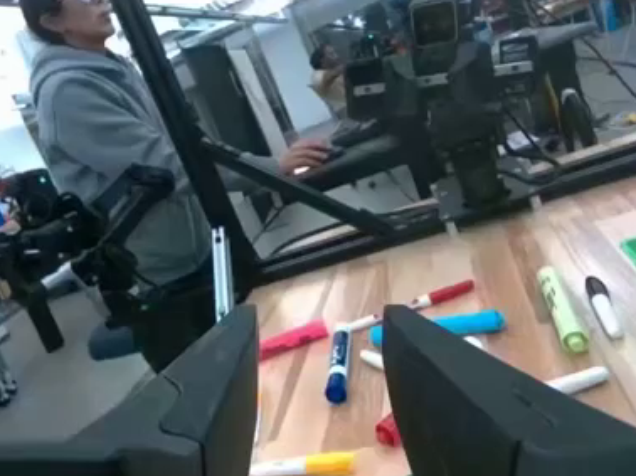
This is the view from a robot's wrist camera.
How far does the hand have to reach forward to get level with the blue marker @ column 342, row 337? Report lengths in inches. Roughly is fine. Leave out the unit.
15
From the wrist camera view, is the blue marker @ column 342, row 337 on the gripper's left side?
No.
